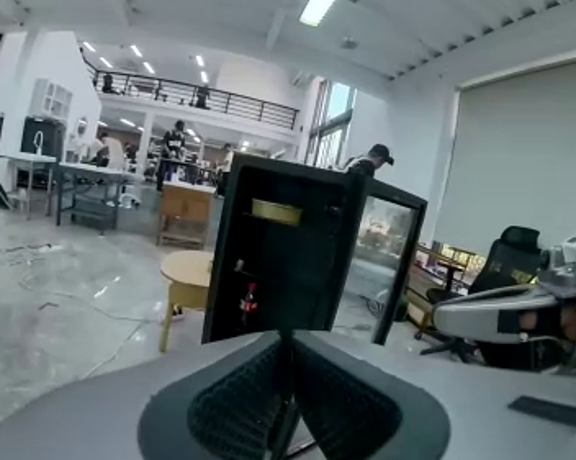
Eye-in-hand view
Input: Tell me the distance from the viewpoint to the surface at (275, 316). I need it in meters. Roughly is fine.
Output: 0.85m
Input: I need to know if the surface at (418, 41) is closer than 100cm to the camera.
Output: nope
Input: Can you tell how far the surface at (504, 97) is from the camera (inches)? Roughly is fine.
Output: 68in
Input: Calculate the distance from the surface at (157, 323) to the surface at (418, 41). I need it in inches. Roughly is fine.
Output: 138in
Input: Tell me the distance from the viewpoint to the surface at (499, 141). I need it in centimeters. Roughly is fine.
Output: 184cm
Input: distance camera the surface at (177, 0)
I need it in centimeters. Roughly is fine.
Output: 194cm
